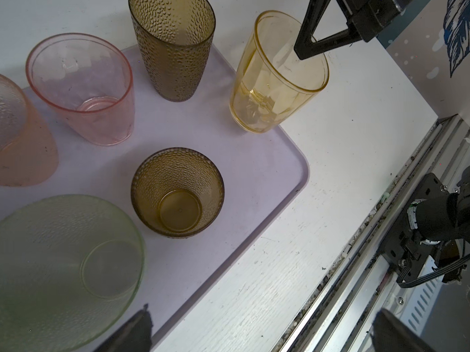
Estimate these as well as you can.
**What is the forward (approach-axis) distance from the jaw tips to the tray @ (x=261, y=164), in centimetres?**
23.4 centimetres

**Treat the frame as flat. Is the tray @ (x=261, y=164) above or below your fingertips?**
above

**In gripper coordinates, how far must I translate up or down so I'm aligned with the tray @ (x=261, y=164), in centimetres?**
2.3 centimetres down

